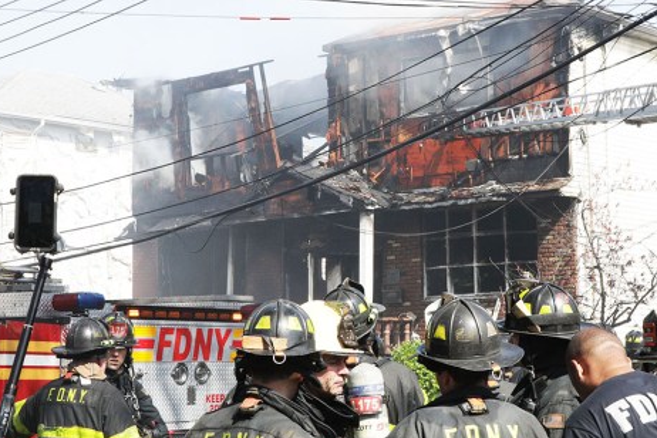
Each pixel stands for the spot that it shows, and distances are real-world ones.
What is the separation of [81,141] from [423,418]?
33193mm

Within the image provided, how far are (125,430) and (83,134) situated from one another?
2956 cm

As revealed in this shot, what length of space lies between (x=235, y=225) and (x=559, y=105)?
935 cm

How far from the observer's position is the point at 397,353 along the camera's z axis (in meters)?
11.4

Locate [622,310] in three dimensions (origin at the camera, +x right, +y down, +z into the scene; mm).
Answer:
(5523, 1738, 22721)

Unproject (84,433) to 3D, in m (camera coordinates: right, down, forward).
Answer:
(-1.46, 1.29, 7.68)

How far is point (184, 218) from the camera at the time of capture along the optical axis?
3012cm

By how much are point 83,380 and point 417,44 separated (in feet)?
61.1

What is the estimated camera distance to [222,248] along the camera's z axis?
29723mm

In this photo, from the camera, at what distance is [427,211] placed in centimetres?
2527

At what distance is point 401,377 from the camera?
6884 mm

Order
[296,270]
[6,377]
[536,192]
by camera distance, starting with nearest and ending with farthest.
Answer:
[6,377] < [536,192] < [296,270]

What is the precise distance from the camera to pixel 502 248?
79.2 feet

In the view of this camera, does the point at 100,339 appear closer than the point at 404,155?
Yes

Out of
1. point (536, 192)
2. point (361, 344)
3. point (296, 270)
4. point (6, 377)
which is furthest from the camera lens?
point (296, 270)

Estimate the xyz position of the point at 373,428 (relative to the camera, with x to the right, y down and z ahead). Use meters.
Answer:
(0.21, 0.95, 5.60)

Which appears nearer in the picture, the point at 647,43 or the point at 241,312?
the point at 241,312

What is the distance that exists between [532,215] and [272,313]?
64.0 ft

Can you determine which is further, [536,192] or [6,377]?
[536,192]

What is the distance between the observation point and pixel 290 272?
27.9 meters

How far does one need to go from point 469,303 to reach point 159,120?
27950 mm

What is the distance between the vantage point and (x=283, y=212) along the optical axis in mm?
27022

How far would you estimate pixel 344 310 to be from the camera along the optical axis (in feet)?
23.1
